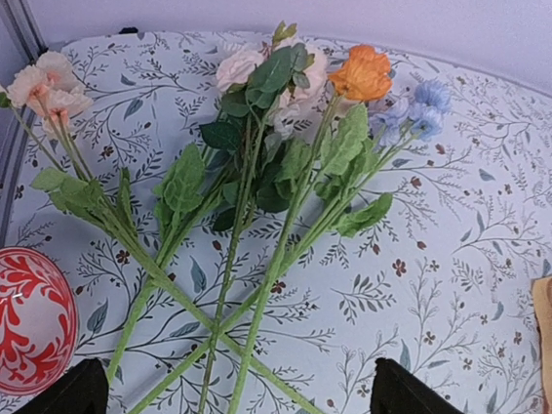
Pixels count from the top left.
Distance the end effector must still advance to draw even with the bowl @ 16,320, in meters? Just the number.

0.111

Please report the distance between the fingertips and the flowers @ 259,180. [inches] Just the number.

8.4

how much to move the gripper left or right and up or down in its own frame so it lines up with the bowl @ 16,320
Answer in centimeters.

19.5 left, 10.0 down

